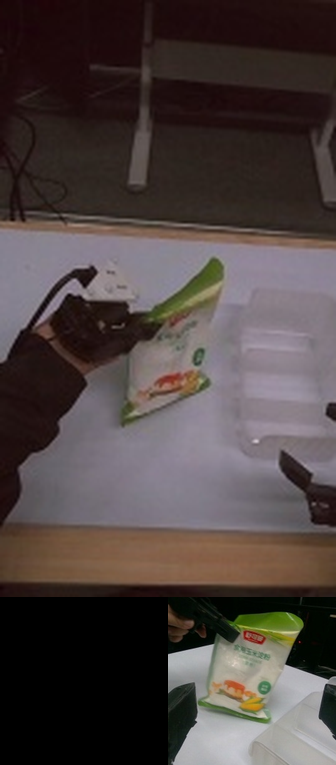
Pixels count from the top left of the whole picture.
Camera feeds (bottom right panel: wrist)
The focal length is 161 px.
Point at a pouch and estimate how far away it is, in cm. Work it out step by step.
Location: (252, 667)
Endpoints: (235, 714), (264, 613)
Size in pixels = √((264 − 235)² + (714 − 613)²) = 105 px
Real size ≈ 19.6 cm
Depth = focal length × real size / size in pixels = 161 × 19.6 / 105 = 30.1 cm
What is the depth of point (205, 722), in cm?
31.6
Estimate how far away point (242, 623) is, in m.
0.28
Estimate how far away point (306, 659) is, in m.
2.21
